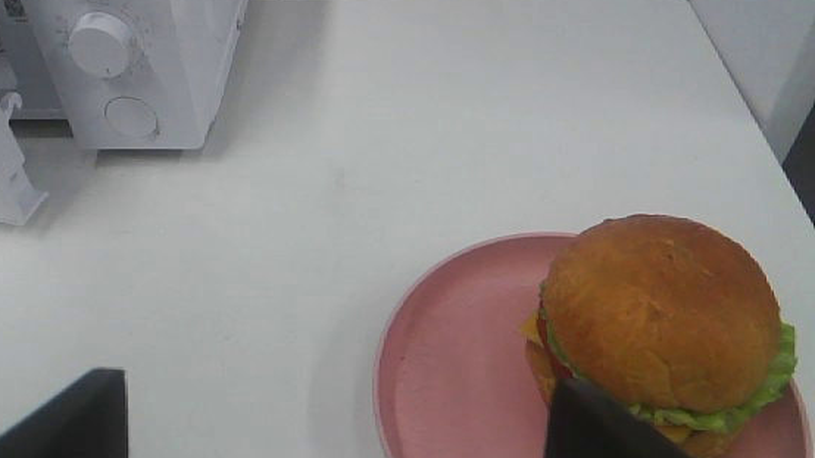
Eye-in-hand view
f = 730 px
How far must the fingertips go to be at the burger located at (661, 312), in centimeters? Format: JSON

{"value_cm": 22.6}

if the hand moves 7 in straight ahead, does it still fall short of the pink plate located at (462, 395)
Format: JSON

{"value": true}

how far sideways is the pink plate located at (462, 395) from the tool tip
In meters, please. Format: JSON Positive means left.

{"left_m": -0.068}

